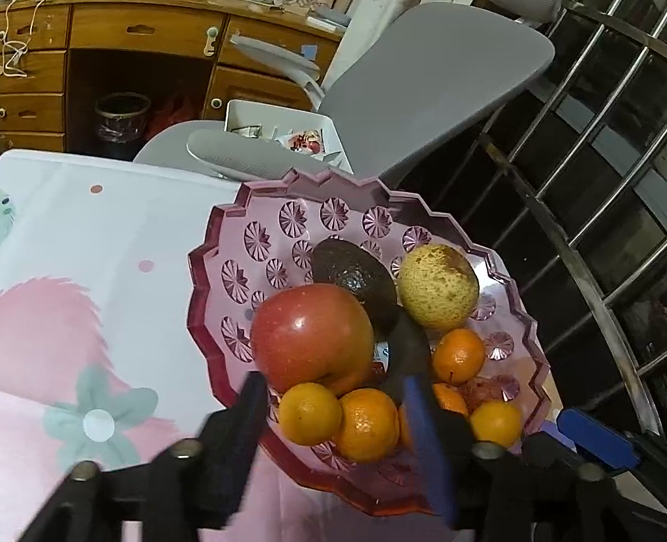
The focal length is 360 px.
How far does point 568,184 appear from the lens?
1.624 feet

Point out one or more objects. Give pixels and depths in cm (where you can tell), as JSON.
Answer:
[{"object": "orange", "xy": [310, 415], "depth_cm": 15.0}, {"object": "dark avocado", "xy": [351, 275], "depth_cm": 25.2}, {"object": "pink glass bowl", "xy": [229, 269]}, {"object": "grey office chair", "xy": [438, 71], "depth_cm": 50.0}, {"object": "yellow pear", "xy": [438, 283], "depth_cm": 25.7}, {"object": "red apple", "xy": [310, 338], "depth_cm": 16.6}]

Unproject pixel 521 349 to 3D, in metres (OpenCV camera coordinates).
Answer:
(0.157, 0.063, 0.266)

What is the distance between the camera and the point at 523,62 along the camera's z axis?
371 millimetres

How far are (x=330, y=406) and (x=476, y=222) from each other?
0.64 meters

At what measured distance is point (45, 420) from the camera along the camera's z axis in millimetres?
150

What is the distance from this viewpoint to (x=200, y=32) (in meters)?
0.78

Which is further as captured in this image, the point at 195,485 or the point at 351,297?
the point at 351,297

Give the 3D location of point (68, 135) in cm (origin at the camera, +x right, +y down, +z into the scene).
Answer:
(-91.5, -48.6, 92.8)

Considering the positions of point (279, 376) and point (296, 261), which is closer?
point (279, 376)

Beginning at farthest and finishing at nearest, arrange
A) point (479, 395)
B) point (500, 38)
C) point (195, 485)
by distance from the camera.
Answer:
1. point (500, 38)
2. point (479, 395)
3. point (195, 485)

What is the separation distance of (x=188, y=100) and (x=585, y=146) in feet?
4.23

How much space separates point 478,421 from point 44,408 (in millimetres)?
270

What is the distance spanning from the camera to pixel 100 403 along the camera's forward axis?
0.17 meters

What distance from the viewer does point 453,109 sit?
44.2cm

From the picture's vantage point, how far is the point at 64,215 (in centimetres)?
24.8

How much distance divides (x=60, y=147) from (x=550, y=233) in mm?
1413

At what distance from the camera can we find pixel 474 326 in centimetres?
29.9
